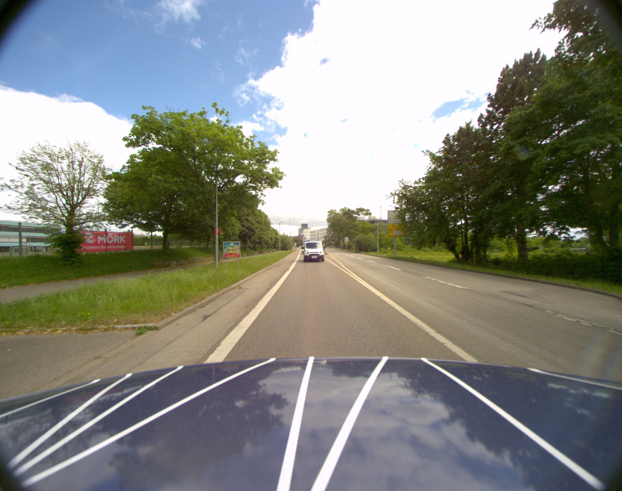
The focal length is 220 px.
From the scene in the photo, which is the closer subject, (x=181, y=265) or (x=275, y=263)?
(x=275, y=263)

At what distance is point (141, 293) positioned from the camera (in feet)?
20.3

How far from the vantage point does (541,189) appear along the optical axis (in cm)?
1098

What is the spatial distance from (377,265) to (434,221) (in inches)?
368

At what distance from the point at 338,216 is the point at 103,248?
203 ft

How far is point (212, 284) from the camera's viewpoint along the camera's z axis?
8.37 meters

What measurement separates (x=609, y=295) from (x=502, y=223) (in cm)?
788

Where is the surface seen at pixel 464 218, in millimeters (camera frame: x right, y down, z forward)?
(13299, -2590, 19039)

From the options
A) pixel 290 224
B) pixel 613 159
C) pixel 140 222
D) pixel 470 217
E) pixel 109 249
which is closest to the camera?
pixel 613 159

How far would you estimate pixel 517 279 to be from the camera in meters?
10.00

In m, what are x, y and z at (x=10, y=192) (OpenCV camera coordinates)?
(-16.03, -2.93, 11.62)

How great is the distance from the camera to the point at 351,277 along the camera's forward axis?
422 inches

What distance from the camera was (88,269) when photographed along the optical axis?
13.4 m

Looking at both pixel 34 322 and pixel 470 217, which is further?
pixel 470 217

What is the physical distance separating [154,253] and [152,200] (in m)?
7.71

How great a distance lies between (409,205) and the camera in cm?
2445

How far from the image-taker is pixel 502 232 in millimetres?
15569

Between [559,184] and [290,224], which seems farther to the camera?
[290,224]

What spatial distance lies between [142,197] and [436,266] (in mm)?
20677

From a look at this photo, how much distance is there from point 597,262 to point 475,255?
11.8 meters

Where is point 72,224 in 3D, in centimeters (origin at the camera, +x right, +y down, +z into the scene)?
(-1416, -137, 1289)

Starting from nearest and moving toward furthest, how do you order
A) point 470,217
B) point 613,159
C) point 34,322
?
point 34,322 → point 613,159 → point 470,217

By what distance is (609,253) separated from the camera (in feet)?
37.7
